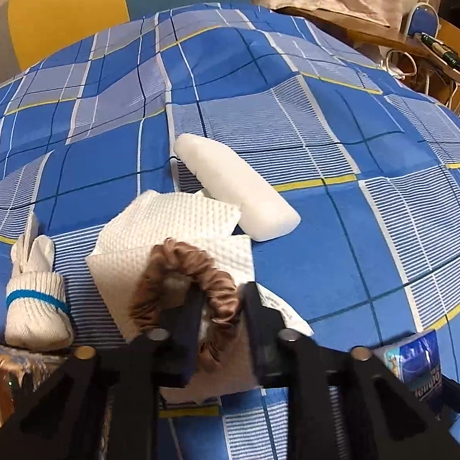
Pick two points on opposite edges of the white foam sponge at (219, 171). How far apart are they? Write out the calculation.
Real size ≈ 10.4 cm
Edges: (181, 134), (285, 235)
Apparent size = √((285 - 181)² + (235 - 134)²) = 145 px
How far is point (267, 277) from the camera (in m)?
0.165
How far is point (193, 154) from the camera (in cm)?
16.1
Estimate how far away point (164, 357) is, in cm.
7.1
